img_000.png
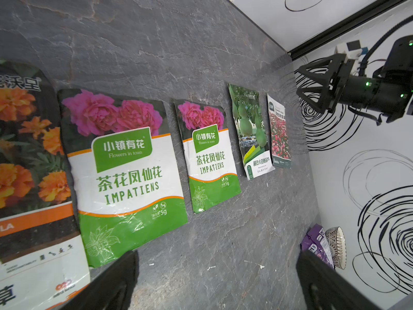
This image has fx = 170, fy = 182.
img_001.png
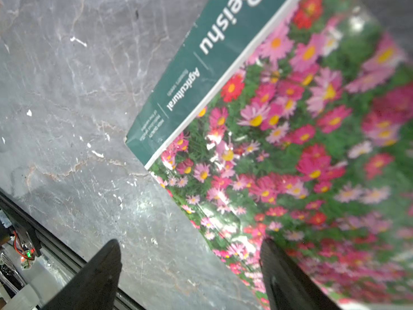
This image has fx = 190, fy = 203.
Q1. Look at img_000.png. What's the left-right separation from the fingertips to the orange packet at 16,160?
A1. 6 in left

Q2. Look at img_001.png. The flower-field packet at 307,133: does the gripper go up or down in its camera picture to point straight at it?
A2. up

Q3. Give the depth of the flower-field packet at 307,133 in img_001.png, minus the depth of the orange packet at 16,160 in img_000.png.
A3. -2 in

